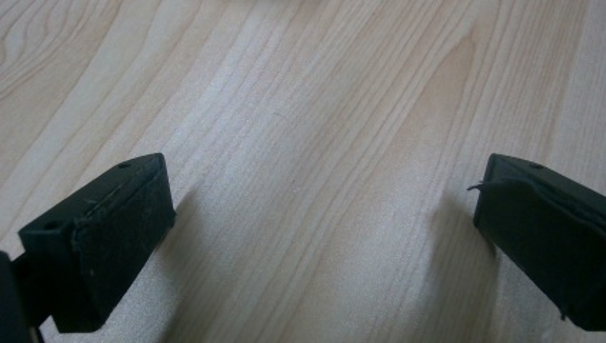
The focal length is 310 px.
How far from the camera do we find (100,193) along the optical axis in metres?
0.061

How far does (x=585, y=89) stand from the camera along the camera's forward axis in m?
0.116

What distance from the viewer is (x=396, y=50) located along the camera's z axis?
0.401 feet

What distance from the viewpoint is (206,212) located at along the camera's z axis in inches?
3.82

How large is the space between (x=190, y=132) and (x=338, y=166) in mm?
52

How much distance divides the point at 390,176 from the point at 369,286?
3.5 centimetres

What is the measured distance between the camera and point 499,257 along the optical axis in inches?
3.66

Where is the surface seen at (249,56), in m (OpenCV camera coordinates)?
(-0.021, -0.045, 0.120)

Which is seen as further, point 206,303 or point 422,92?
point 422,92

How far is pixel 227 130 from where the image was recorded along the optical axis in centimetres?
10.8

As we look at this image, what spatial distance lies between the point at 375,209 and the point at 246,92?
62 millimetres

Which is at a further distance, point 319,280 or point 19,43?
point 19,43

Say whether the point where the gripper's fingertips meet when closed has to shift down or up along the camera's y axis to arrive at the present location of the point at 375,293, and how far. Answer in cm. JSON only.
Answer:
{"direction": "down", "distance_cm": 3.3}

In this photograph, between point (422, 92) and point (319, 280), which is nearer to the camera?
point (319, 280)

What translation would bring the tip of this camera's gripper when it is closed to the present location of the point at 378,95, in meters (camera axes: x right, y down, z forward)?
(0.018, -0.030, 0.003)

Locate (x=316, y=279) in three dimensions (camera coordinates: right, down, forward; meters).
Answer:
(0.004, 0.031, 0.090)

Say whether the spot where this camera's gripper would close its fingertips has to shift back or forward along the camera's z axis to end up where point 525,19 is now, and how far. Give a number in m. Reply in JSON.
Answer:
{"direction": "forward", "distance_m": 0.018}

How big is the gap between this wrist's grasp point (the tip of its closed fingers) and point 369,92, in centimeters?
3.5

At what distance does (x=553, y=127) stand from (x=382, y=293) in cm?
8.7

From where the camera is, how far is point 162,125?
0.109 m

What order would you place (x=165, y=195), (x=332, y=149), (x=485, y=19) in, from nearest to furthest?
(x=165, y=195)
(x=332, y=149)
(x=485, y=19)

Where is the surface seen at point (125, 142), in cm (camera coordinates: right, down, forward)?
(-6.1, -1.0, 10.6)

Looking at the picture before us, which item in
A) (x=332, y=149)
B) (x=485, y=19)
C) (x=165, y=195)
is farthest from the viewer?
(x=485, y=19)

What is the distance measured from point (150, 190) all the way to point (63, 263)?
2.6 cm

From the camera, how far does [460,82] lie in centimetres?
11.7

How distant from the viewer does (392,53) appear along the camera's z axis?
12.2cm
